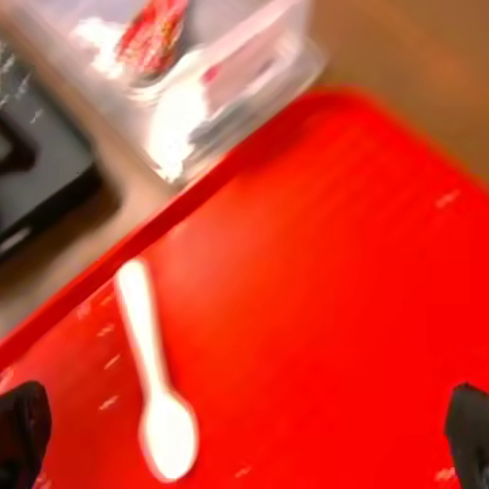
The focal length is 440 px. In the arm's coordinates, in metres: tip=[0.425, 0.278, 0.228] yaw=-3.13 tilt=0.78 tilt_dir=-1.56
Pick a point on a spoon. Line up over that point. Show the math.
Spoon: at (151, 367)
Going straight down, the gripper lands at: (250, 404)
Error right in the picture ≈ -0.073 m
Error up in the picture ≈ 0.026 m
Picture right, in the arm's axes = (cos(yaw), sin(yaw)) = (cos(-3.13), sin(-3.13)) = (-1.000, -0.012)
Picture up, in the arm's axes = (-sin(yaw), cos(yaw)) = (0.012, -1.000)
Move = error right × picture right + error up × picture up = -0.073 × (-1.000, -0.012) + 0.026 × (0.012, -1.000) = (0.073, -0.025) m
New position = tip + move = (0.425, 0.278) + (0.073, -0.025) = (0.498, 0.253) m
Length of the move = √(0.073² + (-0.025)²) = 0.077 m
Lined up to begin with (within 0.02 m)? 0.077 ≥ 0.02, so no
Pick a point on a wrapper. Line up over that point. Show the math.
Wrapper: at (151, 29)
Going straight down, the gripper lands at: (250, 404)
Error right in the picture ≈ -0.090 m
Error up in the picture ≈ 0.317 m
Picture right, in the arm's axes = (cos(yaw), sin(yaw)) = (cos(-3.13), sin(-3.13)) = (-1.000, -0.012)
Picture up, in the arm's axes = (-sin(yaw), cos(yaw)) = (0.012, -1.000)
Move = error right × picture right + error up × picture up = -0.090 × (-1.000, -0.012) + 0.317 × (0.012, -1.000) = (0.094, -0.316) m
New position = tip + move = (0.425, 0.278) + (0.094, -0.316) = (0.519, -0.038) m
Length of the move = √(0.094² + (-0.316)²) = 0.330 m
Lined up to begin with (within 0.02 m)? 0.330 ≥ 0.02, so no
